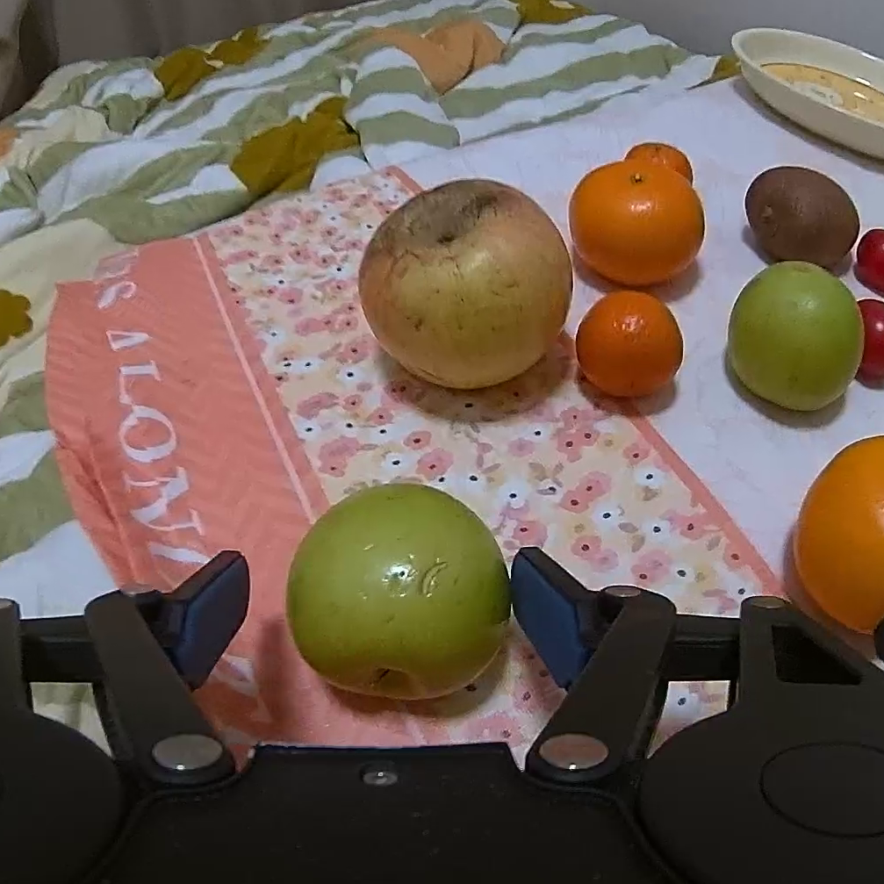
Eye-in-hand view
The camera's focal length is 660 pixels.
Operator: Which side of centre would the large orange @ <634, 213> appear on in a copy of this photo wrongly mirrored left-to-right twice, left or right?
A. left
B. right
Robot: B.
Operator: Moving the cream plate @ <853, 98> which way, left or right, would make it more off-centre in the picture?
A. right
B. left
Robot: A.
Operator: If pixel rows were numbered from the bottom of the photo upward, which of the green apple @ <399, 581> or the large orange @ <634, 213> would sit on a higher-numbered row?
A. the green apple
B. the large orange
Robot: B.
Operator: Sweeping your gaze up the frame from its lower edge, which would you notice first, the green apple or the large orange @ <634, 213>?
A. the green apple
B. the large orange
Robot: A.
Operator: To touch the large orange @ <634, 213> and then the green apple, should the gripper travel to the left or right?
A. right
B. left
Robot: B.
